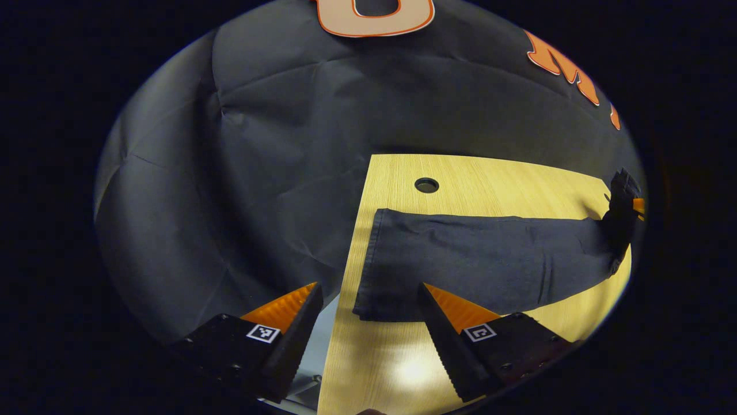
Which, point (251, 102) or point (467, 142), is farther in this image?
point (467, 142)

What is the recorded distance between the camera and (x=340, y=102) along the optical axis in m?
0.362

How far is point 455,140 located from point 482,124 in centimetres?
9.7

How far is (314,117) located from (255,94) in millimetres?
174

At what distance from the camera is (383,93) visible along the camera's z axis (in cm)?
32.9

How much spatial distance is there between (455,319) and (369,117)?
0.466 m

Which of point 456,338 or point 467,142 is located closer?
point 456,338

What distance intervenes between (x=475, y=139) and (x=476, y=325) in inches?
19.47

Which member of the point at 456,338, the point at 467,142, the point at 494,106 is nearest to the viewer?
the point at 456,338

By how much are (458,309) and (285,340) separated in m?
0.104

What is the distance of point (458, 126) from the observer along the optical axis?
0.374 meters

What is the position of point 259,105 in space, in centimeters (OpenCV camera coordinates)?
(-26.3, -29.3, 31.5)

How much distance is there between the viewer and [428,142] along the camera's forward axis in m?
0.446

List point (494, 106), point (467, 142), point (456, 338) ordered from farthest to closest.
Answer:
point (467, 142), point (494, 106), point (456, 338)

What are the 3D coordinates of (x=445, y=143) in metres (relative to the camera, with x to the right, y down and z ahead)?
(0.210, -0.210, 0.438)

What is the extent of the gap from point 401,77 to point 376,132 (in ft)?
0.607

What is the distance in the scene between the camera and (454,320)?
8.1 cm

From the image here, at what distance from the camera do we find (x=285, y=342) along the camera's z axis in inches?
2.35

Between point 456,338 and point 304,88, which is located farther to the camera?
point 304,88

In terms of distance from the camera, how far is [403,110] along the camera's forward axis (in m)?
0.367

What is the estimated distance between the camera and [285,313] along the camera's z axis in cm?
8.8

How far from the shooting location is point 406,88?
30.9 centimetres

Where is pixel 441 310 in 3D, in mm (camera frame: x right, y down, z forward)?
(47, 72, 95)
